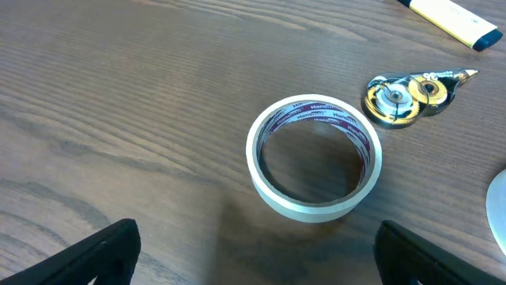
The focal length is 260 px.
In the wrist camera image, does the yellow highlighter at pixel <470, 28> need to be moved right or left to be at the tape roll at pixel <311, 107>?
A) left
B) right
A
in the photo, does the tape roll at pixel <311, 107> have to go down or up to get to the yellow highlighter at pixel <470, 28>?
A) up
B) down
A
